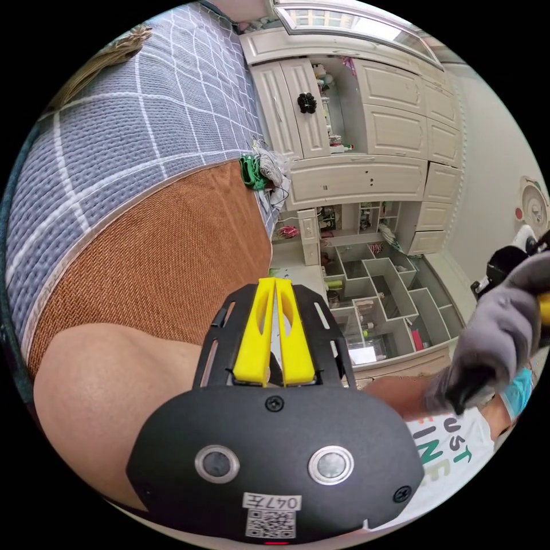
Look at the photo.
Is the gap between the camera and the spot at [405, 267] smaller than 200 centimetres?
No
Tell me: the spot at [409, 223] or the spot at [299, 180], which is nearer the camera?
The spot at [299, 180]
Need depth of the spot at [344, 255] from the camera. Use centimetres.
328 centimetres
Not the pixel distance, the real one: how far is the spot at [197, 299] from the spot at [344, 255], in centimetres?
338 centimetres
